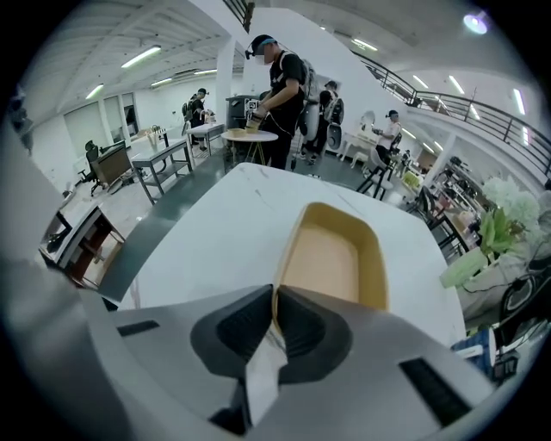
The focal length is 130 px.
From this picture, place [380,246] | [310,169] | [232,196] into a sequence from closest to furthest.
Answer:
[380,246] < [232,196] < [310,169]

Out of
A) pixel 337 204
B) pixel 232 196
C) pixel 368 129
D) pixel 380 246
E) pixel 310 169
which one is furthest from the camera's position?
pixel 368 129

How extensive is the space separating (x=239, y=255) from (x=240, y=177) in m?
0.211

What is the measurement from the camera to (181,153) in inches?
79.36

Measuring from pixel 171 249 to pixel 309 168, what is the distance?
2582 millimetres

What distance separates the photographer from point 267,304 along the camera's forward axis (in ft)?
0.313

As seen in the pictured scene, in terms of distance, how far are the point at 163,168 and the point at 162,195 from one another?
16.74 inches

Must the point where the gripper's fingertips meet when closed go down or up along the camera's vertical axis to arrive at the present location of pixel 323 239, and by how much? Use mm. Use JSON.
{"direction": "up", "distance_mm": 26}

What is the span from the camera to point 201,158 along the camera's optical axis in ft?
6.880

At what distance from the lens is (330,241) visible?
0.624ft

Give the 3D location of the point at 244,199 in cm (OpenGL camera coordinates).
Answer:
(-6.5, 4.4, -25.6)

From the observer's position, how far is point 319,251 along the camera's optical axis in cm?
17.7

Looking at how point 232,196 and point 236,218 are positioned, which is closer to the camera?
point 236,218

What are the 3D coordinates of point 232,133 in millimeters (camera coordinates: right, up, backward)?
(-370, 725, -918)

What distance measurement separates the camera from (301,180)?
0.347 m

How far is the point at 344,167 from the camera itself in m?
2.836

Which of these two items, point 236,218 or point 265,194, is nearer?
point 236,218

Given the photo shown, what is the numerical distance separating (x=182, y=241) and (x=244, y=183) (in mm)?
185

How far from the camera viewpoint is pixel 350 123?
2.618 m

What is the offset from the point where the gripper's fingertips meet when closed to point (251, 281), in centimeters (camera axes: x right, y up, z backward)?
(-2.4, -2.2, -4.5)

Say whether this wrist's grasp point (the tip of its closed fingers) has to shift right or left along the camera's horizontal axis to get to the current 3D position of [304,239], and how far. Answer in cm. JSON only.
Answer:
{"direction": "right", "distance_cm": 4.6}

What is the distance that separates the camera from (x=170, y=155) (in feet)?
4.975

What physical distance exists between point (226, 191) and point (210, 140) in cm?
254.8

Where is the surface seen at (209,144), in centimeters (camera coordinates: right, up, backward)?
(-124.4, 142.0, -203.8)

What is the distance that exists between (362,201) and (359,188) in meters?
1.650

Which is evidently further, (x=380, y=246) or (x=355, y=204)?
(x=355, y=204)

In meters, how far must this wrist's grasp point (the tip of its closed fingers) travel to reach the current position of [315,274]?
0.077
